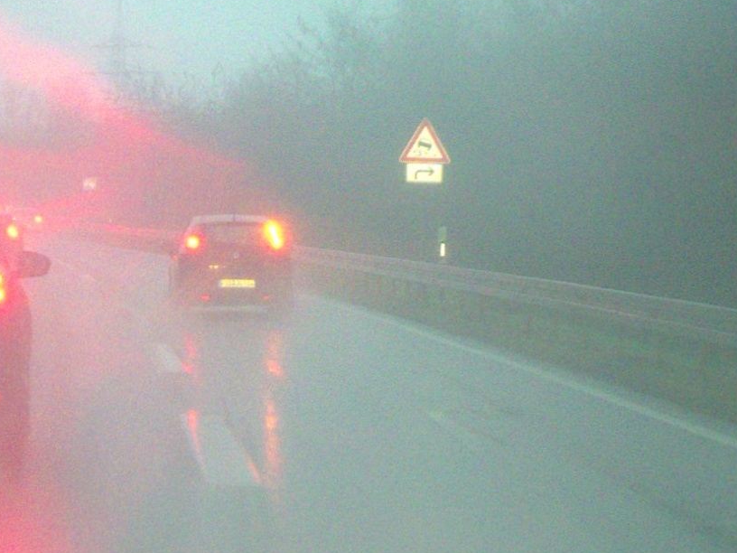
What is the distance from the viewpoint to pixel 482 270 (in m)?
50.5

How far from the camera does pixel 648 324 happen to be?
165 ft

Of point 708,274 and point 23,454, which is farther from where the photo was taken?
point 708,274

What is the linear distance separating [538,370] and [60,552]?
114ft

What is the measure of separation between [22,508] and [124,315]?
111 cm

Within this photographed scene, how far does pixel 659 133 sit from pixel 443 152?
11.5ft

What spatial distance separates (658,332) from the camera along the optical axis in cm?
5033

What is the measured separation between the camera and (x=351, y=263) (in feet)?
166

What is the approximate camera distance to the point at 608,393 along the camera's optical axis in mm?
50351

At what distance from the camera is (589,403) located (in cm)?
5030

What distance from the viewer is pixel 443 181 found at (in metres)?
50.5

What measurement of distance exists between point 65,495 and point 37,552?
0.44 metres

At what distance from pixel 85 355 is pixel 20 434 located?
526 mm

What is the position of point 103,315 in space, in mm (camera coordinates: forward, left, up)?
(16050, 1378, -203)

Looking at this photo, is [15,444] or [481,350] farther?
[481,350]

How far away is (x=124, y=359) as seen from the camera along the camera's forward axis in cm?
1600

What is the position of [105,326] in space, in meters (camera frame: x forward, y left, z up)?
(16.05, 1.37, -0.26)

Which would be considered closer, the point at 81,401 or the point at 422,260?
the point at 81,401

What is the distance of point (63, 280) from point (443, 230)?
34.8 meters

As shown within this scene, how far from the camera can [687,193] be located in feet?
165

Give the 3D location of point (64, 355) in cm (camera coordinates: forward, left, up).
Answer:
(1604, 158, -41)
